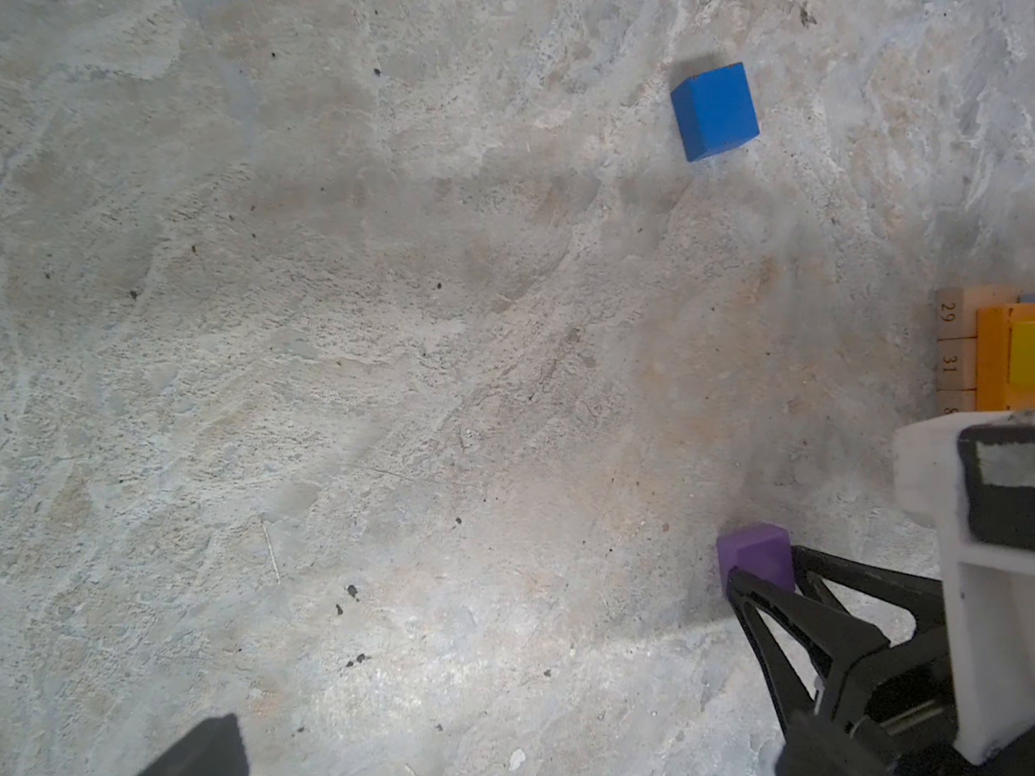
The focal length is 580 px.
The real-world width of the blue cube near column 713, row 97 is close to 33mm.
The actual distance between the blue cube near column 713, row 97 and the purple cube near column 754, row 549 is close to 191mm.
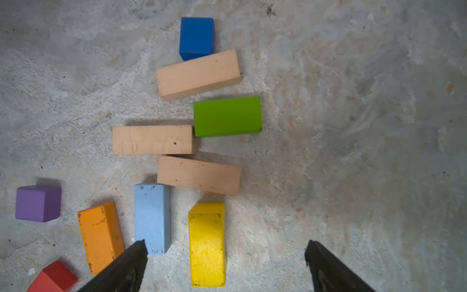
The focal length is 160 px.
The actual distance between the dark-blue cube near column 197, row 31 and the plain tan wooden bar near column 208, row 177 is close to 126mm.
